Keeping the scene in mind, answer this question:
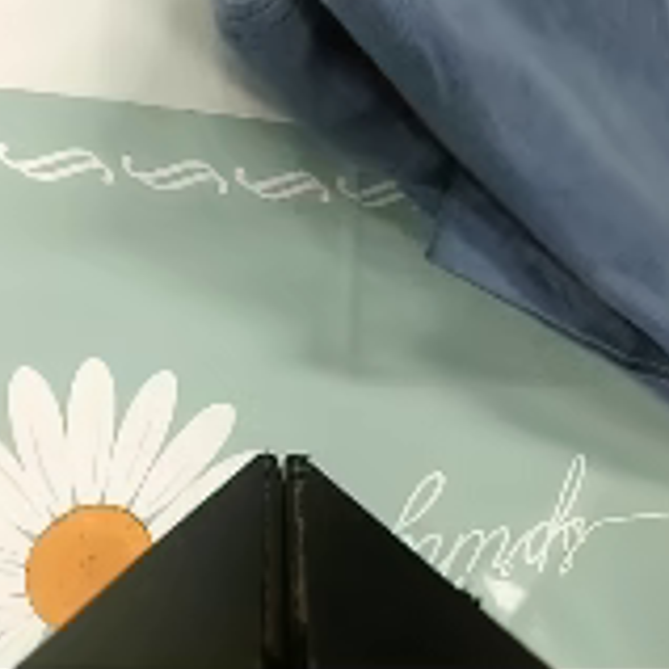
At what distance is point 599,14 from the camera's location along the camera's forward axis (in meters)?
0.330

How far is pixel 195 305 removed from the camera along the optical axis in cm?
29.3

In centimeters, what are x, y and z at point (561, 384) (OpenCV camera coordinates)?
(8.1, 1.8, 36.5)

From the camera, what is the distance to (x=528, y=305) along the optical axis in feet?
1.075

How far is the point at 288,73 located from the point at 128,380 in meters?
0.098

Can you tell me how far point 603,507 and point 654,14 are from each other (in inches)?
6.91

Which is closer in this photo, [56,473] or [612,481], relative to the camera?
[56,473]

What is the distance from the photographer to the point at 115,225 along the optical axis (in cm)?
27.9

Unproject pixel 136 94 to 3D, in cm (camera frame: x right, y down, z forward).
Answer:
(-5.5, -6.7, 27.8)

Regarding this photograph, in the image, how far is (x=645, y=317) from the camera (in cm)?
32.7

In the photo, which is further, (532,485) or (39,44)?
(532,485)

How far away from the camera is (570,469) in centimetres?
37.0

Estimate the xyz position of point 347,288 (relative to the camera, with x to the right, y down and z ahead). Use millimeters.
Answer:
(4, -15, 318)

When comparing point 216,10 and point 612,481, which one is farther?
point 612,481

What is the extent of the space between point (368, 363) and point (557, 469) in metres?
0.091

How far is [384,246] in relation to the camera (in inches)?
12.72

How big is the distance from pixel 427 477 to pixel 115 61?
16.6 centimetres

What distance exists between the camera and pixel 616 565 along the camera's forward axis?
0.386 meters

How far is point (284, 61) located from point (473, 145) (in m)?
0.058

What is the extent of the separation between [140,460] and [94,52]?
4.51 inches

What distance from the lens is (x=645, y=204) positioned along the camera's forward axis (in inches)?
12.69
